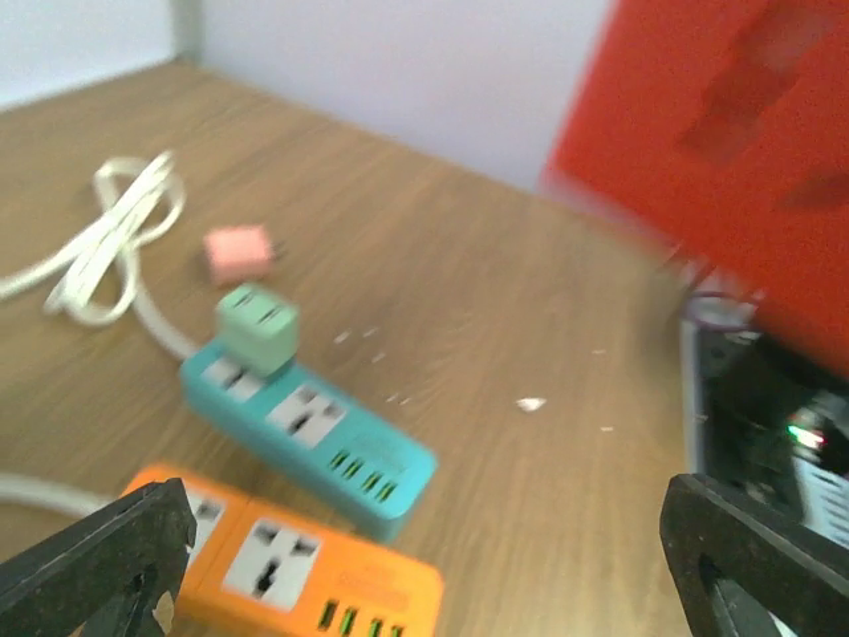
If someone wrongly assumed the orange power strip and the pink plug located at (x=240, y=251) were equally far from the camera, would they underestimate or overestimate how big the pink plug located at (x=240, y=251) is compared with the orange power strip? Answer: underestimate
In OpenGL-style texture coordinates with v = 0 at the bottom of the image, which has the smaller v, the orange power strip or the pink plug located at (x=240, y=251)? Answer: the orange power strip
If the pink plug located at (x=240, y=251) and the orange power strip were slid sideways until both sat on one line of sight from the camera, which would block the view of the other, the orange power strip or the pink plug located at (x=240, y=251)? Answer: the orange power strip
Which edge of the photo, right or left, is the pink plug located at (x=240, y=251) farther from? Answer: right
